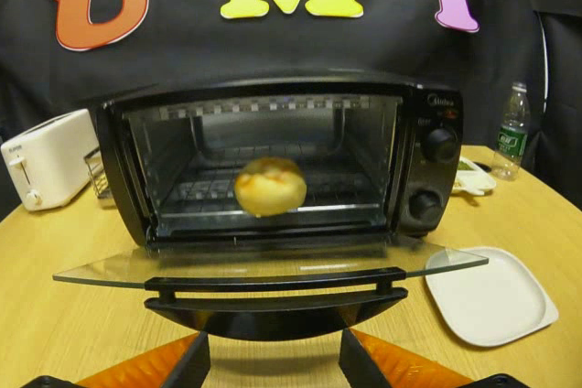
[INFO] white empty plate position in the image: x=489, y=296
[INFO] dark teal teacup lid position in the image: Not in this picture.
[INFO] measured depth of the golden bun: 0.24 metres.
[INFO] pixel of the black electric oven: x=430, y=152
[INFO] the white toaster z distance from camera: 0.34 metres.
